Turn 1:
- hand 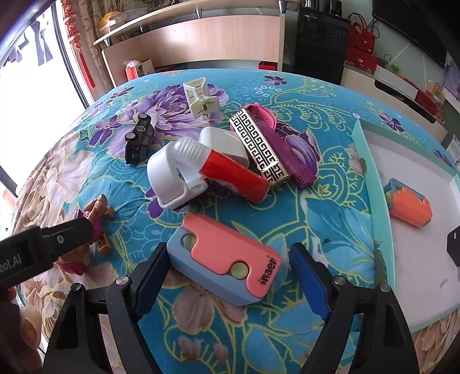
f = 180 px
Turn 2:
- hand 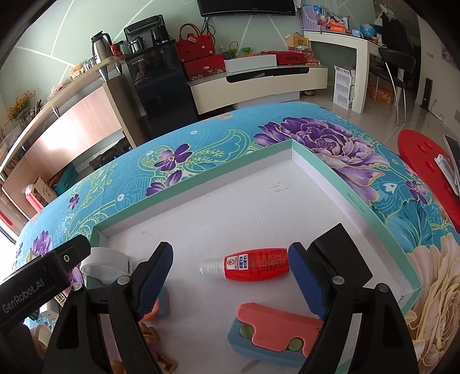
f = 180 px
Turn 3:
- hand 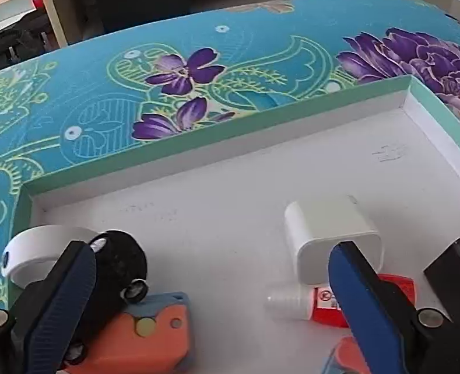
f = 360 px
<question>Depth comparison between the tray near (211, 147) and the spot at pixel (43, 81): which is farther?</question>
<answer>spot at pixel (43, 81)</answer>
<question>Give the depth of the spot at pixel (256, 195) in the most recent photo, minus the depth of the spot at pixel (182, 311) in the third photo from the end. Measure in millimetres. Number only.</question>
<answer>120</answer>
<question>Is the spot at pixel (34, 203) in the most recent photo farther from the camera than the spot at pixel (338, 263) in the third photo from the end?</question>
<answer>yes</answer>
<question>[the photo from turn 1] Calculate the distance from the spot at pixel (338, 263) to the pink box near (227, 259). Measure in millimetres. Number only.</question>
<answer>82</answer>
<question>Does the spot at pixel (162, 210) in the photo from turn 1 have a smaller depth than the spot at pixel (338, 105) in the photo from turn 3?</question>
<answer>yes</answer>
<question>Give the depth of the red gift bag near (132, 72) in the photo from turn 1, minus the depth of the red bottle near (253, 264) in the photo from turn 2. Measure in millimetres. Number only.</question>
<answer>766</answer>
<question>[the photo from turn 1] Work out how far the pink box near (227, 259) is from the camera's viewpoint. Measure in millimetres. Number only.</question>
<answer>94</answer>
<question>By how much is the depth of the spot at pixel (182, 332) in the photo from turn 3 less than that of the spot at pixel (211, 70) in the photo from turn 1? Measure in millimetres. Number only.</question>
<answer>172</answer>
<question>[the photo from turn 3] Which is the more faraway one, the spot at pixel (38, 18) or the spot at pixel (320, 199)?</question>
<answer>spot at pixel (38, 18)</answer>
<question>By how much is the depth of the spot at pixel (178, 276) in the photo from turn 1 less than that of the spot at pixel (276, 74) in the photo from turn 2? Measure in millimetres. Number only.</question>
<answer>989</answer>
